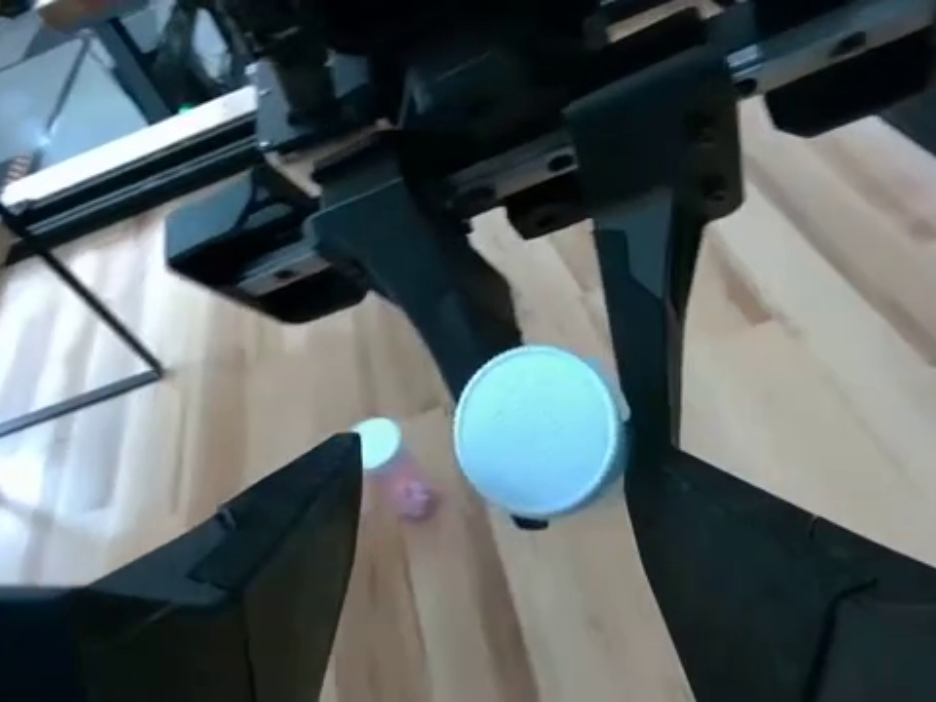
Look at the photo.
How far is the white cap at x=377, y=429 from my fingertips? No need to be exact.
About 182 mm.
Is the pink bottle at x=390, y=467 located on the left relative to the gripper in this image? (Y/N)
Y.
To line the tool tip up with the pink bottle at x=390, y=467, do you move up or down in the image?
Down.
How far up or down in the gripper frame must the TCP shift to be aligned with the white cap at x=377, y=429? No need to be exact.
73 mm down.
